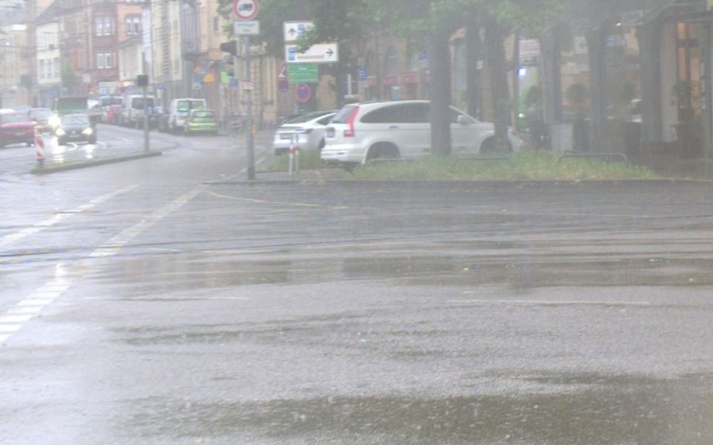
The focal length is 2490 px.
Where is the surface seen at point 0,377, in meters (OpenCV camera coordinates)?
(-2.07, 0.90, 14.44)

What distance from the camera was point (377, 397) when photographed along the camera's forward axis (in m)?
13.4

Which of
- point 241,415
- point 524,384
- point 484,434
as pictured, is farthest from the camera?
point 524,384

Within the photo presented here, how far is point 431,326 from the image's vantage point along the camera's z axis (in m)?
17.1

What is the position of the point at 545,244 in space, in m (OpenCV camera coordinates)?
(2.06, 0.24, 27.19)

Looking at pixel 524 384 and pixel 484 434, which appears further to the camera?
pixel 524 384

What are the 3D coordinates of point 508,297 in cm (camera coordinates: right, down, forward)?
(119, 59, 1964)

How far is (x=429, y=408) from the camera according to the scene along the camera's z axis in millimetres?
13067

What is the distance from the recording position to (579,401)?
13.3 meters

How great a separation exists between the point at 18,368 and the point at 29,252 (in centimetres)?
1279

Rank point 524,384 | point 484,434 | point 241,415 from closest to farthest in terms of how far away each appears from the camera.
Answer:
point 484,434
point 241,415
point 524,384

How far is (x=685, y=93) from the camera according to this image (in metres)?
62.0

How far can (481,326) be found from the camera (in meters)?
17.0

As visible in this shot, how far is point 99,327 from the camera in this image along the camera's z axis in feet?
57.4

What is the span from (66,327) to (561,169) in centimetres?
3195

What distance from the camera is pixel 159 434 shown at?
479 inches

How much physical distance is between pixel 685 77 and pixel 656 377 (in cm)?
4848

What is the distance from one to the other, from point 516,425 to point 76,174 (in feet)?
175

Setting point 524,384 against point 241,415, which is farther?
point 524,384

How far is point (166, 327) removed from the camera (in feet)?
57.3

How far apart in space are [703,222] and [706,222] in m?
0.19

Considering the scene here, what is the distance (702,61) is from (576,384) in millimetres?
49037
